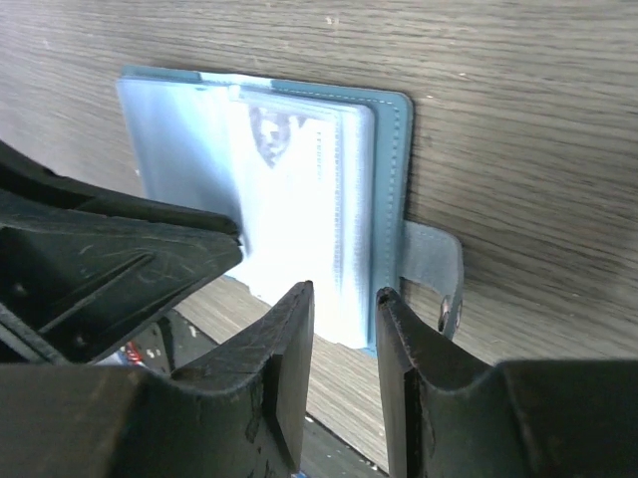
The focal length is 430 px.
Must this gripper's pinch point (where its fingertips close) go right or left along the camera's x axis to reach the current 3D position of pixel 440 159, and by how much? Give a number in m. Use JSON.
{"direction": "right", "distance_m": 0.027}

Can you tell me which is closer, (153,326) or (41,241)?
(41,241)

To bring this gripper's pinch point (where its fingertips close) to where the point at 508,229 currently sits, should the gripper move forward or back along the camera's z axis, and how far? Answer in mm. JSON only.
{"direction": "back", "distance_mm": 31}

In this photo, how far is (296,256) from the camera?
0.176m

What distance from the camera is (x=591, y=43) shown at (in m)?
0.089

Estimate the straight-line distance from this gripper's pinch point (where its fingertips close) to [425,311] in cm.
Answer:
3.0

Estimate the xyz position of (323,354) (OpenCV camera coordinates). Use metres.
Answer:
(0.003, 0.055, 0.207)

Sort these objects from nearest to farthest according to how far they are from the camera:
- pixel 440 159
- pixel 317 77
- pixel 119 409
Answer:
1. pixel 119 409
2. pixel 440 159
3. pixel 317 77

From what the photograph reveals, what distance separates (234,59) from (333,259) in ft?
0.292

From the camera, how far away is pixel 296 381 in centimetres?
10.4

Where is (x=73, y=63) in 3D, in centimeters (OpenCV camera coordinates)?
(-15.5, -11.1, 28.4)

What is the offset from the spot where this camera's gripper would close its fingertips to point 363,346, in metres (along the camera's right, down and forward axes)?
(0.010, 0.023, 0.024)

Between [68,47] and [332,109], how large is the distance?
0.760 ft

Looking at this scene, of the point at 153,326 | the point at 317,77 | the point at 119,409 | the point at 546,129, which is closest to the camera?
the point at 119,409

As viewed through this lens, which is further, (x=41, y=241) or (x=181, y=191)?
(x=181, y=191)

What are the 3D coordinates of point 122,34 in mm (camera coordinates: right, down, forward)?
(-100, -105, 229)

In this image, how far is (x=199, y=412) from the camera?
47 mm

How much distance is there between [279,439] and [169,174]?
0.176 meters

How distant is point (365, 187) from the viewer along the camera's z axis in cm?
14.0

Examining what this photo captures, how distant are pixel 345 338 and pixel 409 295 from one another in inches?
1.48

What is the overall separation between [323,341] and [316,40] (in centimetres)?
12.9

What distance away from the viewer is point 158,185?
9.39 inches

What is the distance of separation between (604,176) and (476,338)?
0.217 ft

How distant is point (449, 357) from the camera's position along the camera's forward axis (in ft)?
0.269

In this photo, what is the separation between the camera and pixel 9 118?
0.434 m

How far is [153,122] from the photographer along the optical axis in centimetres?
21.7

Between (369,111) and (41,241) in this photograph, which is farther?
(41,241)
